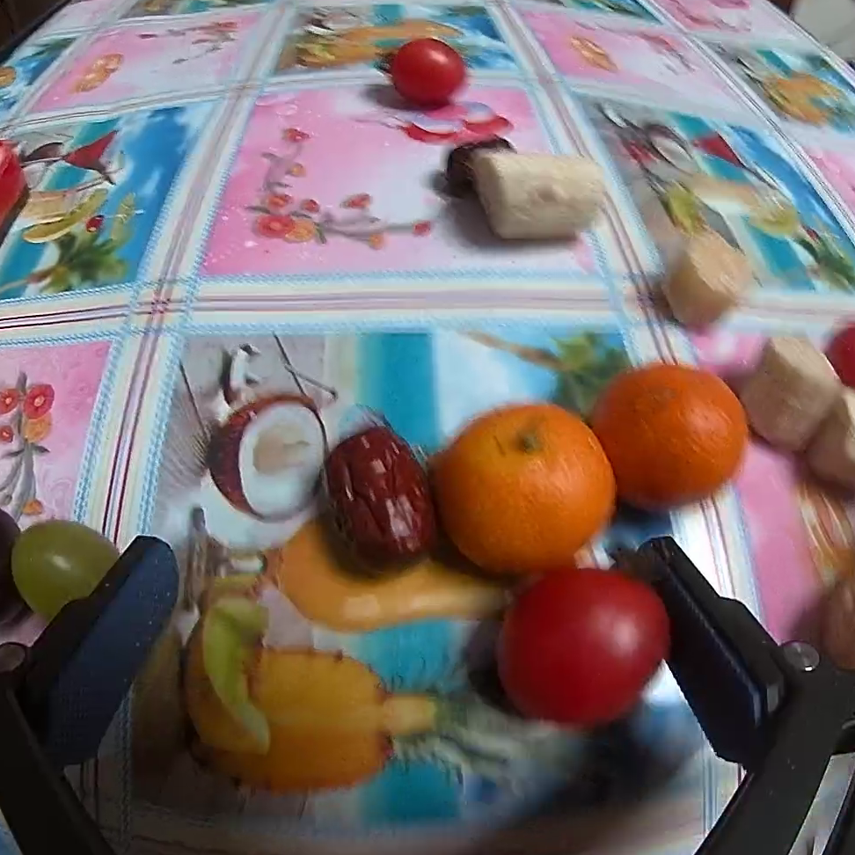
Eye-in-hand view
[request] If the red tomato at (585, 639) should be pushed away from the red date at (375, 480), do the fingers go on its left or right side in the camera image?
[reply] left
[request] If a reach ended at the red tomato at (585, 639) instead of the red date, which way must the arm go to fix it, left or right?
[reply] left
[request] Scanning the photo from top to bottom, which of the red date or the red tomato at (585, 639) would you reach last?
[reply] the red tomato
